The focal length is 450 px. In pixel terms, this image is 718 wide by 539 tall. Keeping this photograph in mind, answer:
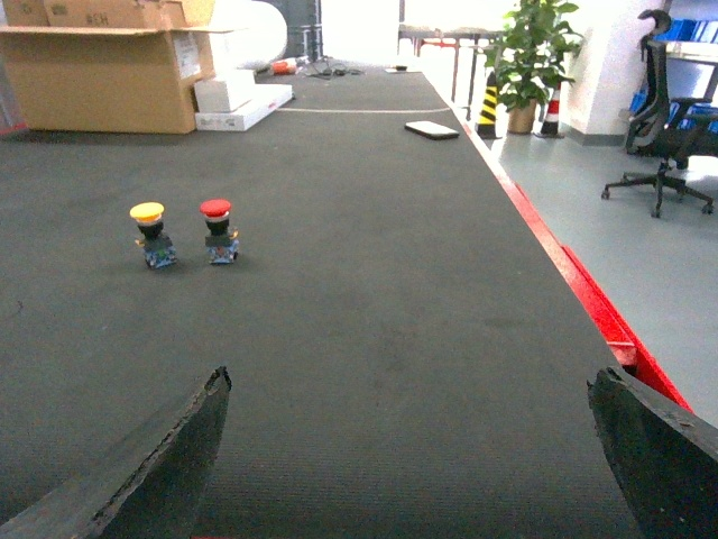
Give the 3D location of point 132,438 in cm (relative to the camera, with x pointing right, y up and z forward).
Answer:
(-3.9, -2.6, 7.4)

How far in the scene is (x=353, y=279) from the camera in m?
0.563

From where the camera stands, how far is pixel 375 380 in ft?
1.346

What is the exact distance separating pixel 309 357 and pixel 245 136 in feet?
3.003

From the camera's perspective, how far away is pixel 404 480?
336mm

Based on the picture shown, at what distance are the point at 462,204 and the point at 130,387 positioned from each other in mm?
594

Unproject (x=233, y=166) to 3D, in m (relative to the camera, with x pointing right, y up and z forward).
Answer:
(-0.285, 0.244, 0.965)

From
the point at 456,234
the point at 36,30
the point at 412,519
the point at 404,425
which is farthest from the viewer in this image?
the point at 36,30

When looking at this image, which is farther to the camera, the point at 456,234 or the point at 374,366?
the point at 456,234

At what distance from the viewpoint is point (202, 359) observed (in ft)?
1.412

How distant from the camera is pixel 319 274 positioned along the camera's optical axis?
57.2cm

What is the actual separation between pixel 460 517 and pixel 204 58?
4.365ft

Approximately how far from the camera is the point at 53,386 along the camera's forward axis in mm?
399

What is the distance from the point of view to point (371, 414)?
376mm

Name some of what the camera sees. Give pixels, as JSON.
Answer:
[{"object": "office chair", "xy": [662, 125]}, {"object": "plant", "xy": [533, 51]}]

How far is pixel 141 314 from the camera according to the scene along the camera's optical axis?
492 mm

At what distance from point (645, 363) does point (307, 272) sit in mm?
386

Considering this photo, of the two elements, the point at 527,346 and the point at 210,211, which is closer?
the point at 527,346
